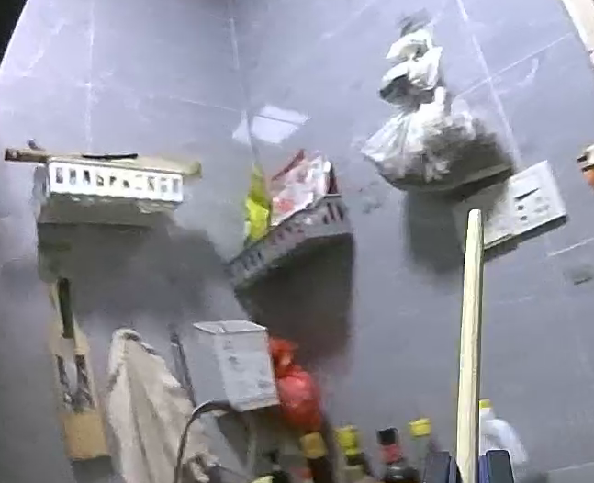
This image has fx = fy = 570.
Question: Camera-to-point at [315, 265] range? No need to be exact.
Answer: approximately 1088 millimetres

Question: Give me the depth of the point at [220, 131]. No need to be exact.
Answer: approximately 1257 millimetres

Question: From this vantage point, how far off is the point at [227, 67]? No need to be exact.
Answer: approximately 1345 millimetres

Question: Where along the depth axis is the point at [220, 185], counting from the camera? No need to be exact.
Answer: approximately 1196 millimetres

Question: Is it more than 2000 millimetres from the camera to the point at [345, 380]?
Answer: no

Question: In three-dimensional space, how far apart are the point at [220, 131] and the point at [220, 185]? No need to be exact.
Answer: approximately 140 millimetres

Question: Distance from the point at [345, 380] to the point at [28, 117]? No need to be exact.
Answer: approximately 780 millimetres

